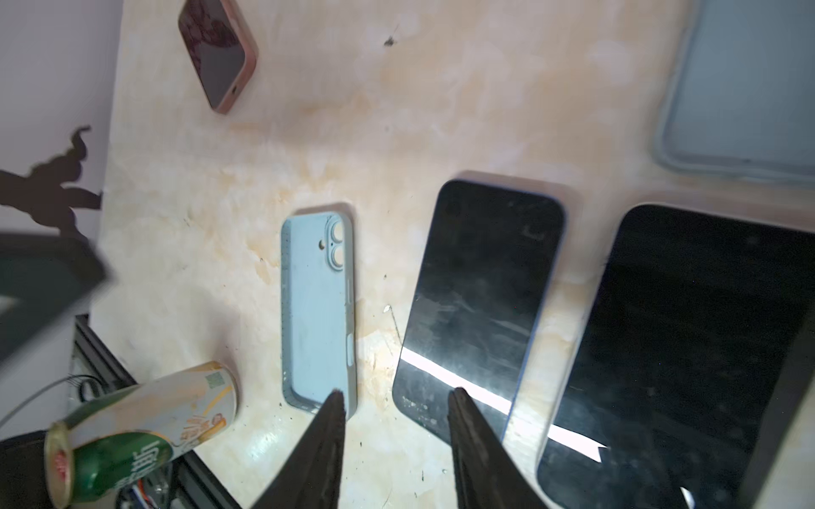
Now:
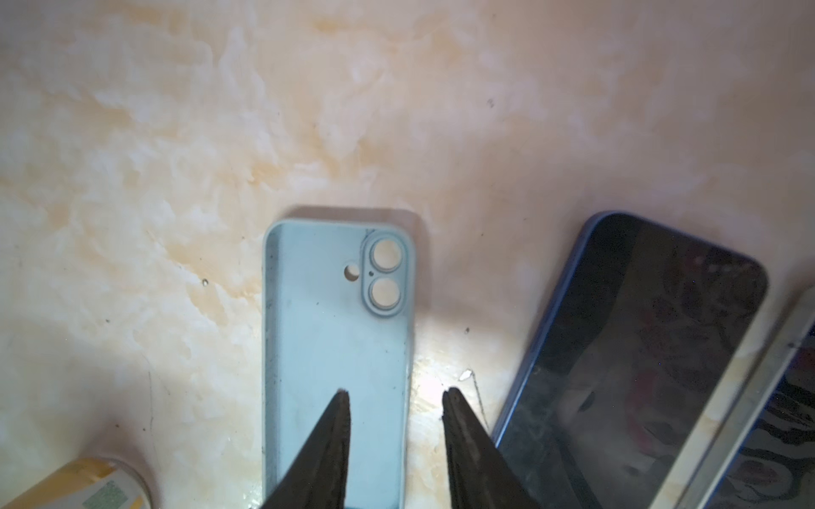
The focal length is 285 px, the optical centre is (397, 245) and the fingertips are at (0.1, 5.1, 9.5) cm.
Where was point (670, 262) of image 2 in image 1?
[491, 209]
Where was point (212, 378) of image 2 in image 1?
[264, 316]
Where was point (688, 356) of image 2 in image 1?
[517, 277]
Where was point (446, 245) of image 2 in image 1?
[368, 221]
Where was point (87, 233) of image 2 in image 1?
[219, 239]
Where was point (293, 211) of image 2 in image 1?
[296, 212]
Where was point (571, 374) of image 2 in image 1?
[441, 298]
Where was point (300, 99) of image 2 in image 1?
[299, 151]
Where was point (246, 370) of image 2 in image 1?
[277, 310]
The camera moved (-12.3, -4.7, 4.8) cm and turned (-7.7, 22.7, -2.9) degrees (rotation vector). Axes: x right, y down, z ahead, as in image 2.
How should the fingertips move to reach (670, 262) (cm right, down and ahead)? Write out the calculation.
Same point in image 1: (491, 209)
Lens distortion: small
Corrected for the turn = (491, 209) rotated by (7.7, -22.7, 2.9) degrees = (378, 173)
Shift in x = 378 − 670 = -292 px
Pixels from centre = 378 − 397 = -19 px
Depth = (focal length × move right − pixels from centre × move ahead) ÷ shift = (285 × (-12.3) − (-19) × 4.8) ÷ (-292) = (-3505.5 − (-91.2)) ÷ (-292) = -3414.3 ÷ (-292) = 11.7 cm
Right of the camera = (x − centre x) × depth ÷ focal length = (670 − 397) × 11.7 ÷ 285 = 11.2 cm
Down from the camera = (y − centre y) × depth ÷ focal length = (262 − 245) × 11.7 ÷ 285 = 0.7 cm
From the fingertips = (right, down, depth) − fingertips = (11.2, 0.7, 11.7) − (0.1, 5.1, 9.5) = (11.1, -4.4, 2.2) cm
Would closing now pinch that exact spot? no
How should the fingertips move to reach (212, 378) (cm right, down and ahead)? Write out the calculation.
Same point in image 1: (264, 316)
Lens distortion: small
Corrected for the turn = (264, 316) rotated by (7.7, -22.7, 2.9) degrees = (87, 281)
Shift in x = 87 − 212 = -125 px
Pixels from centre = 87 − 397 = -310 px
Depth = (focal length × move right − pixels from centre × move ahead) ÷ shift = (285 × (-12.3) − (-310) × 4.8) ÷ (-125) = (-3505.5 − (-1488)) ÷ (-125) = -2017.5 ÷ (-125) = 16.1 cm
Right of the camera ≈ -10.4 cm
Down from the camera ≈ 7.1 cm
From the fingertips = (right, down, depth) − fingertips = (-10.4, 7.1, 16.1) − (0.1, 5.1, 9.5) = (-10.5, 2.0, 6.6) cm
Would closing now pinch that exact spot? no
